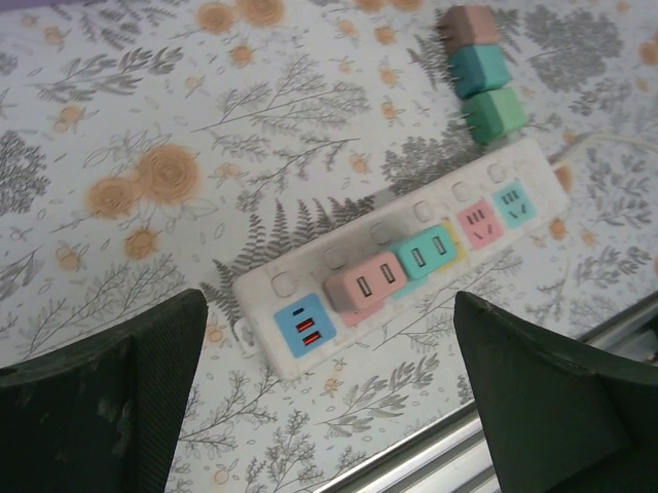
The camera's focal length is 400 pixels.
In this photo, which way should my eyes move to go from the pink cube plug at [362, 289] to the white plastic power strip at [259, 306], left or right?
Left
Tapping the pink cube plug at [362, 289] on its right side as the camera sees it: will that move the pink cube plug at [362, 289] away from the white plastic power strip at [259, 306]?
No
